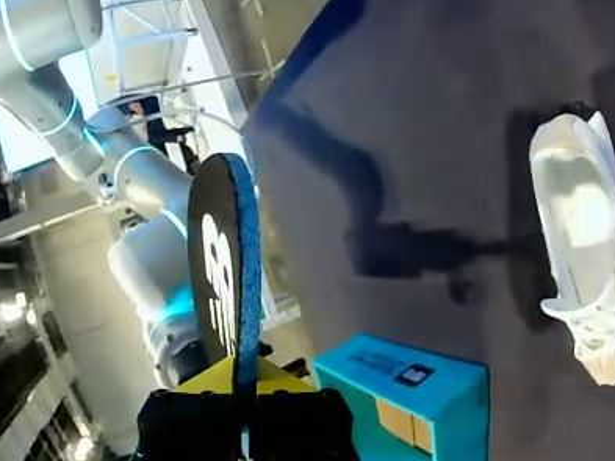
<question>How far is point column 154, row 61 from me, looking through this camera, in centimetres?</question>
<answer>It's 321.2 cm away.</answer>
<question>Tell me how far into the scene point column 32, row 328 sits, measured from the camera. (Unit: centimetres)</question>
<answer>The depth is 534.2 cm.</answer>
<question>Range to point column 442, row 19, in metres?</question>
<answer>Around 0.334 m.</answer>
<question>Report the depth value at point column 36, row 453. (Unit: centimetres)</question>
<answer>Its depth is about 373.6 cm.</answer>
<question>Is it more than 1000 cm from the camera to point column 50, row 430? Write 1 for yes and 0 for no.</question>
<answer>0</answer>
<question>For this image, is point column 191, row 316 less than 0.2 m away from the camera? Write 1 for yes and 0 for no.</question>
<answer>0</answer>
